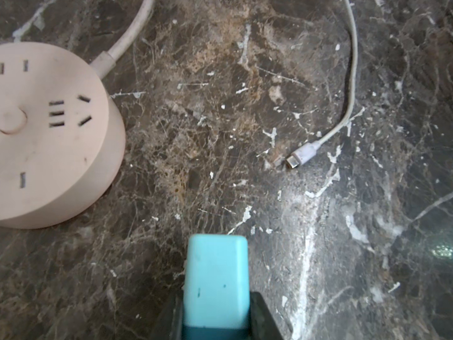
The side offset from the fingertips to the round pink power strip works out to 10.3 cm to the left.
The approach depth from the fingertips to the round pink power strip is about 5.0 cm.
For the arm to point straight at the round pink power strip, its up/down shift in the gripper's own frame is 6.2 cm up.
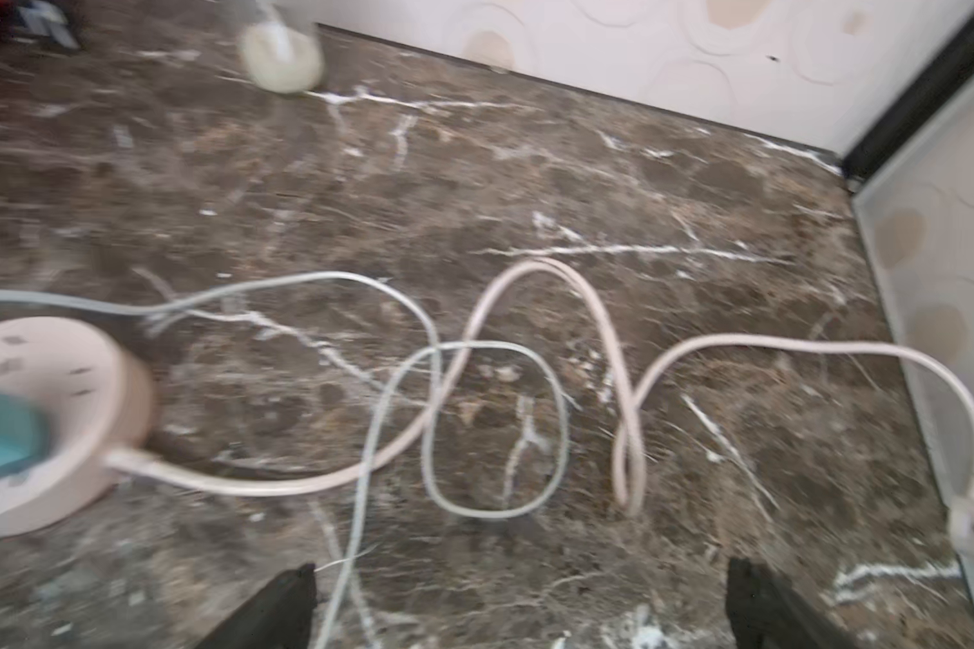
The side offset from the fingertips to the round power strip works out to 24.5 cm to the left.
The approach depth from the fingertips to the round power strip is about 13.2 cm.
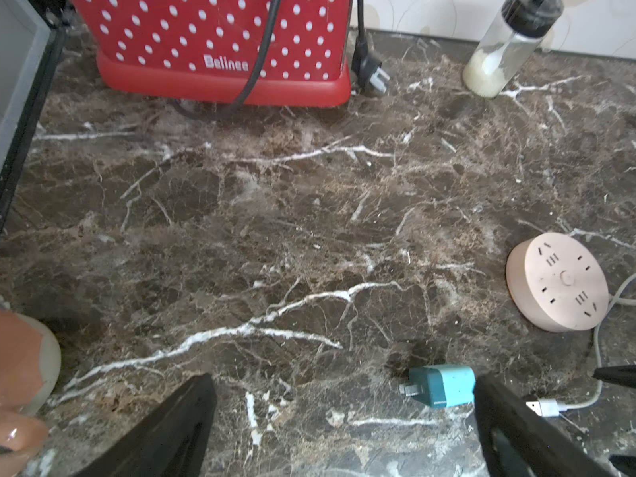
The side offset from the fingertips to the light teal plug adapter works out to 8.3 cm to the right.
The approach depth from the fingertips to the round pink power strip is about 17.8 cm.
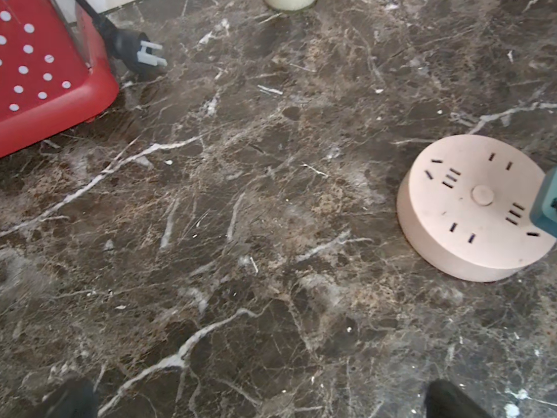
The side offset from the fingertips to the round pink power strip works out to 15.5 cm to the right.
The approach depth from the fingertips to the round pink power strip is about 16.4 cm.
